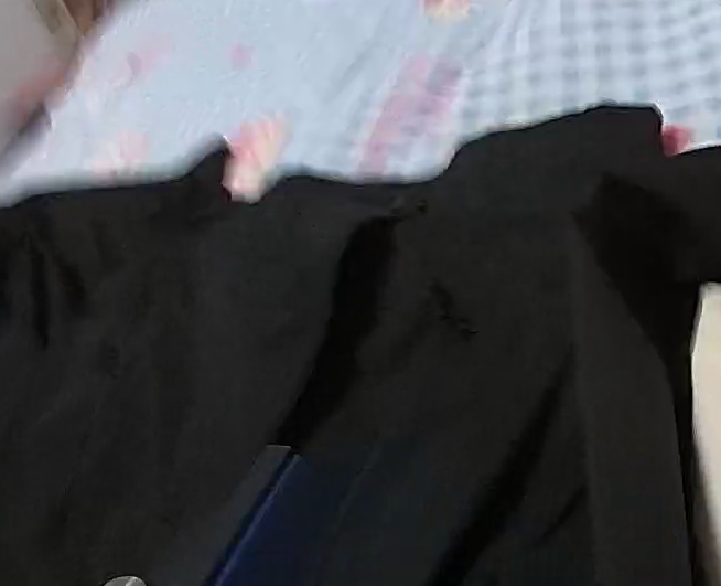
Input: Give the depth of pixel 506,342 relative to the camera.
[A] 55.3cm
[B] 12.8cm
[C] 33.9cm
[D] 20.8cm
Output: C
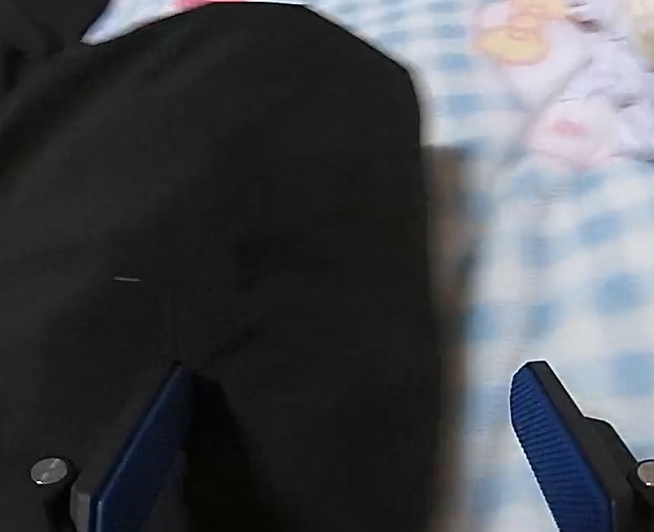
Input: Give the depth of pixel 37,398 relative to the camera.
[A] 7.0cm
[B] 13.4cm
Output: B
